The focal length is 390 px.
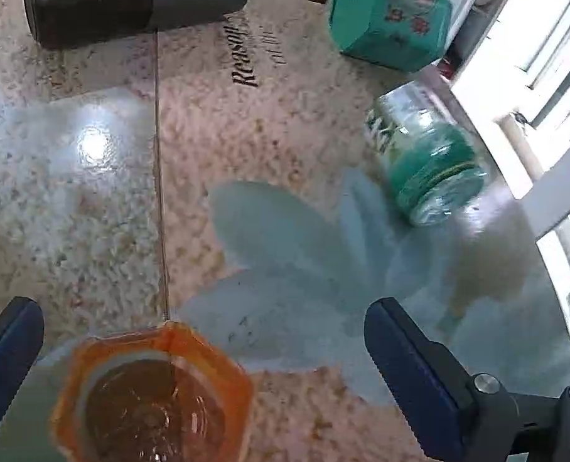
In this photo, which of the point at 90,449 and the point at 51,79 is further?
the point at 51,79

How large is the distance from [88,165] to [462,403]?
200mm

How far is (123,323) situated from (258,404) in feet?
0.229

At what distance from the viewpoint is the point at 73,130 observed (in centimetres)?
19.6

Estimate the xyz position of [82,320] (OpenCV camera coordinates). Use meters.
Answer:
(-0.086, 0.042, 0.149)

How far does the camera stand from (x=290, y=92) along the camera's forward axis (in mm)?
282

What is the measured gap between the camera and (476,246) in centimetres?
26.7

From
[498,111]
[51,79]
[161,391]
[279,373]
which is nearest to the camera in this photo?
[161,391]

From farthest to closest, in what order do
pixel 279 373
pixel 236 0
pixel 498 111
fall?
1. pixel 498 111
2. pixel 236 0
3. pixel 279 373

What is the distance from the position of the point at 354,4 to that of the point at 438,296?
0.875 ft

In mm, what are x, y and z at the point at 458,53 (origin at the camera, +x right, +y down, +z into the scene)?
(873, -805, 1578)

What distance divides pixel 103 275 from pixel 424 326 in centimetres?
17.7

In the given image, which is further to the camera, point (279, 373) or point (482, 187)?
point (482, 187)

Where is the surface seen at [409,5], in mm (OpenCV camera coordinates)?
(120, -192, 287)

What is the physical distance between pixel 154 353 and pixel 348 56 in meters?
0.318

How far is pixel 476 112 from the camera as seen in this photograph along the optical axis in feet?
6.548

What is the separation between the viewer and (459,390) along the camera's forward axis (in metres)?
0.077

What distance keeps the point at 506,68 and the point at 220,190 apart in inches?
84.68

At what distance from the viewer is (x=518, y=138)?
6.823 feet

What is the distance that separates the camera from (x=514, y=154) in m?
2.066

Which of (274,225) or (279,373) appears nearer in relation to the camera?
(279,373)

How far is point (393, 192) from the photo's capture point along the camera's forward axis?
240 mm

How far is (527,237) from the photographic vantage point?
303mm
